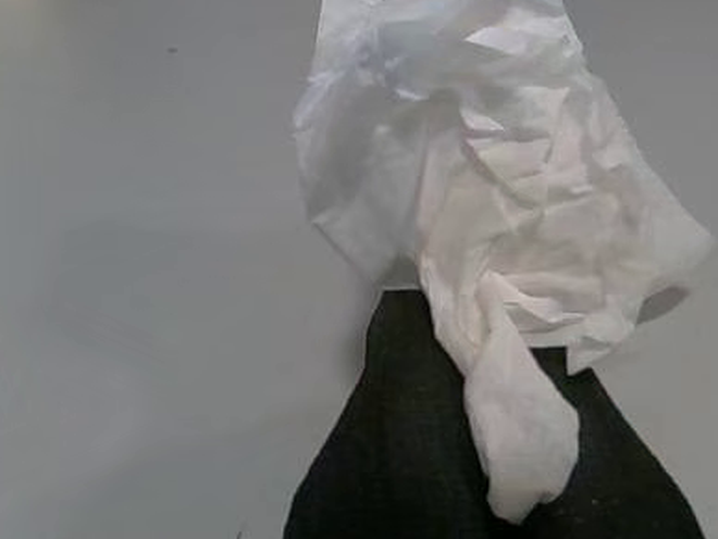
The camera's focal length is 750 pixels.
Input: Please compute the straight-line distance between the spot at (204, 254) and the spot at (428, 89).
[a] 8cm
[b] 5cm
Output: a
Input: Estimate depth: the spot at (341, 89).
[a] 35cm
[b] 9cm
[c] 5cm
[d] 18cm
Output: b
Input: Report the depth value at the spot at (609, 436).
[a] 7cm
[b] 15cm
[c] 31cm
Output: a
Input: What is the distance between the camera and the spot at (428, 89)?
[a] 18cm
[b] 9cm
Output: b
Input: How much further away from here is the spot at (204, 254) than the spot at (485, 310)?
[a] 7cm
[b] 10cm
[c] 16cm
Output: a
